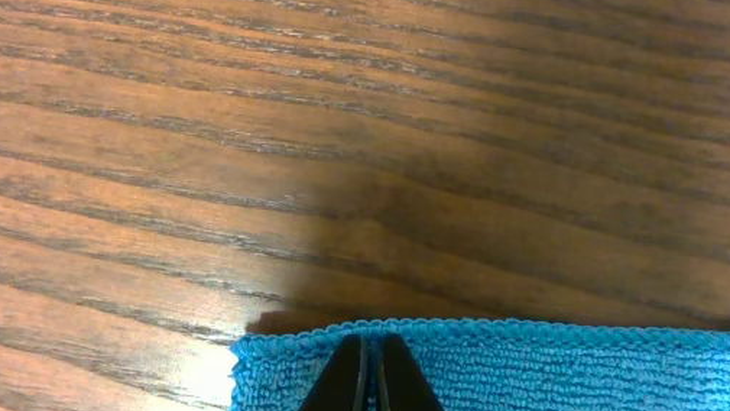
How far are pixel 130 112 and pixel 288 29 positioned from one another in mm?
39

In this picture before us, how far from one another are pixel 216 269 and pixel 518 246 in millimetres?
64

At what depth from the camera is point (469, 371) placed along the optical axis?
9.6 cm

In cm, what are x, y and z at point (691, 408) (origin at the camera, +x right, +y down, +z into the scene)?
(6.4, 4.0, 9.2)

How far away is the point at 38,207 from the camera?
10.3 cm

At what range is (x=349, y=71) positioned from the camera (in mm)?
99

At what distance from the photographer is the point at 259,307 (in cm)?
10.1

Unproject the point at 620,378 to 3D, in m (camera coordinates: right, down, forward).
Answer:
(0.051, 0.034, 0.093)

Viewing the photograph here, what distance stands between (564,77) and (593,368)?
0.059 meters

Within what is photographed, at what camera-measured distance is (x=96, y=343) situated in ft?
0.338

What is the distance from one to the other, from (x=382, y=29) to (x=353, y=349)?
6.4 centimetres

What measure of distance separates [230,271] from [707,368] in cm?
9.8

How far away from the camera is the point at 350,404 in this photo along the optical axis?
6.6 cm

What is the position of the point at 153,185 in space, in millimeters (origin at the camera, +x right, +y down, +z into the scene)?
(-46, -4, 102)

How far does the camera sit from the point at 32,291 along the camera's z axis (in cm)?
10.4

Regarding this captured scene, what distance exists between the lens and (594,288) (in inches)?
3.79

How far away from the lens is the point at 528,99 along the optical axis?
0.096 meters
